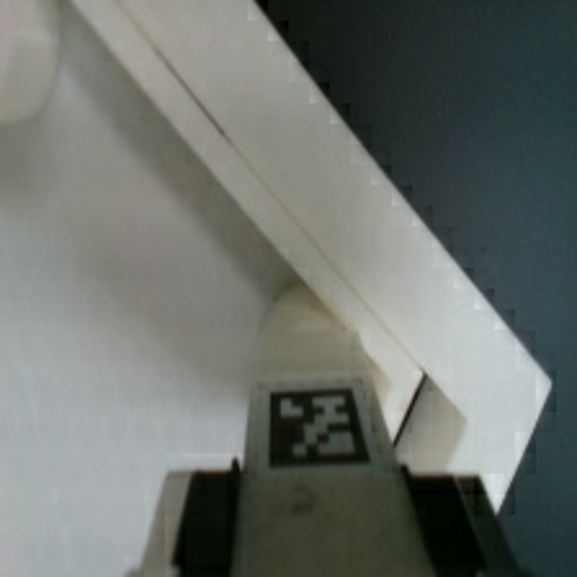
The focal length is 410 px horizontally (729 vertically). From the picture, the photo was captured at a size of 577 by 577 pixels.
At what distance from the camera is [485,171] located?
0.146 m

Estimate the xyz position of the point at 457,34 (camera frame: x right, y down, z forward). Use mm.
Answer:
(56, -48, 139)

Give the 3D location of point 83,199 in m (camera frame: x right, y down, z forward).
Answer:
(-0.072, -0.016, 0.140)

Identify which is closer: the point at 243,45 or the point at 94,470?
the point at 243,45

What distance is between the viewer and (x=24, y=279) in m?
0.143

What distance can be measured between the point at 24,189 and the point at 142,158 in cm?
4.1

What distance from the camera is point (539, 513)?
0.166 meters

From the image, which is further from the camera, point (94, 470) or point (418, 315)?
point (94, 470)

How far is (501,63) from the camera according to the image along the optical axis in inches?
5.55

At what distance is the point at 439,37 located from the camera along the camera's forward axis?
5.47 inches

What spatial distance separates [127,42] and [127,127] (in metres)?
0.032

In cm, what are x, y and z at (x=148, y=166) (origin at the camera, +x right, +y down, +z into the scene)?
(-4.9, -2.3, 14.0)

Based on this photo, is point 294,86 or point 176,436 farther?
point 176,436

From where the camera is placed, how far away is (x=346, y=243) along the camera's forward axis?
0.118 m

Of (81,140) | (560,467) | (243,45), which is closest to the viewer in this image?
(243,45)

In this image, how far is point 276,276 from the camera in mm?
147

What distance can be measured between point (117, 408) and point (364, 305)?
0.308 feet

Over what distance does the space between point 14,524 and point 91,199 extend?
79 mm

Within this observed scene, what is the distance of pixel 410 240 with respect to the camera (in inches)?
4.66

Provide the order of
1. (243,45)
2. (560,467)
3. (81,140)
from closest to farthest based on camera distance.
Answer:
(243,45)
(81,140)
(560,467)

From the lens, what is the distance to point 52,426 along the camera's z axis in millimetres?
151

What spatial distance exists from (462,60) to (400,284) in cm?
5.5

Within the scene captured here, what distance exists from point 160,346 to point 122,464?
3.1 cm
